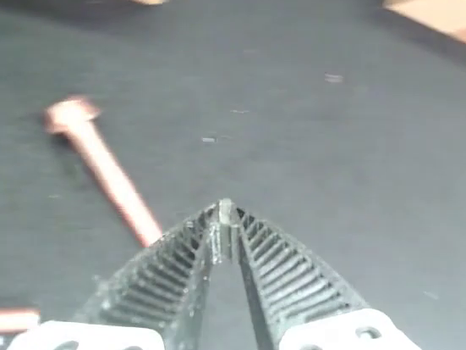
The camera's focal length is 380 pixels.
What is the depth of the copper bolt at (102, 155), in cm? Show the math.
Physical size ≈ 7.3 cm
Endpoints: (59, 103), (159, 225)
Size in pixels = sqrt((159 - 59)^2 + (225 - 103)^2) = 158 px
Distance from the camera = focal length * physical size / size in pixels = 380 * 7.3 / 158 = 17.6 cm
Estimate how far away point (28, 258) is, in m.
0.172
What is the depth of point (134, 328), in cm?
7.7
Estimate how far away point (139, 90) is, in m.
0.187
